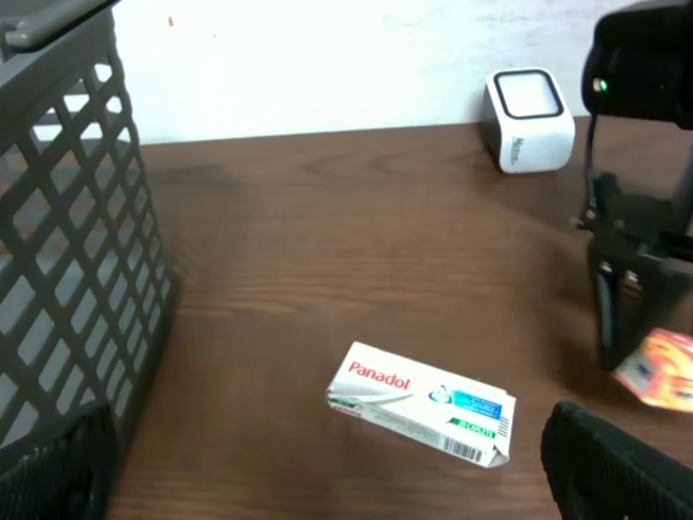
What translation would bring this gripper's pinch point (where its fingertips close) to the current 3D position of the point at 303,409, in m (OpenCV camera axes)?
(-0.029, 0.082, 0.266)

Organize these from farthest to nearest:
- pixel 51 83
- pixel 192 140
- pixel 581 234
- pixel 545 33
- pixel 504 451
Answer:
pixel 192 140, pixel 545 33, pixel 581 234, pixel 504 451, pixel 51 83

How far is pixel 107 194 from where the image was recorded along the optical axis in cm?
27.8

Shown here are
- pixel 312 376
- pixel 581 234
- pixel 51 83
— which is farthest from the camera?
pixel 581 234

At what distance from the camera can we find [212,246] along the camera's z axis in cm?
50.2

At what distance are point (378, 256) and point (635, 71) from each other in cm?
26.5

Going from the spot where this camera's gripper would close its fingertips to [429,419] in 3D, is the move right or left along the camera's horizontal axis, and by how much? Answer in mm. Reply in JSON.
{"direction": "right", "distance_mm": 62}

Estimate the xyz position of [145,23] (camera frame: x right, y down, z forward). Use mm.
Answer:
(-251, -294, 571)

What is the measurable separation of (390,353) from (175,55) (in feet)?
1.58

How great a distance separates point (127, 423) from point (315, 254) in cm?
23.7

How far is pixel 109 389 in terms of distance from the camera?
0.945 feet

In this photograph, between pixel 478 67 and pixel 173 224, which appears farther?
pixel 478 67

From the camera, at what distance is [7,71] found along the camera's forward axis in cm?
17.4

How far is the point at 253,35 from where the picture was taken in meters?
0.59

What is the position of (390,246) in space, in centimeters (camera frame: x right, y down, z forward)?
(4.5, -1.4, 49.3)

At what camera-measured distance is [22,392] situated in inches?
7.97

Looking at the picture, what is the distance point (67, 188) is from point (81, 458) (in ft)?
0.64

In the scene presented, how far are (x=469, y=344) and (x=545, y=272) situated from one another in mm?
120

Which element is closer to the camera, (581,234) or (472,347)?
(472,347)

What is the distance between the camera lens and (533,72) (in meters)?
0.58

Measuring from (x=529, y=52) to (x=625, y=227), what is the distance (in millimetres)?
427

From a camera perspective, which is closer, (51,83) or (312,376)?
(51,83)

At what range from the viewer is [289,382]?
379 millimetres

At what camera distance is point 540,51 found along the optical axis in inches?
24.30

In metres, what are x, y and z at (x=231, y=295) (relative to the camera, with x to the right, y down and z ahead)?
(-0.111, 0.034, 0.450)

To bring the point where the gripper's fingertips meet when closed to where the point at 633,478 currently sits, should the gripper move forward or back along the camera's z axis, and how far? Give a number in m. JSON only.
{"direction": "back", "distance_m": 0.025}

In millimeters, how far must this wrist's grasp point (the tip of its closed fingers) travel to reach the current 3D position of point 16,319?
175
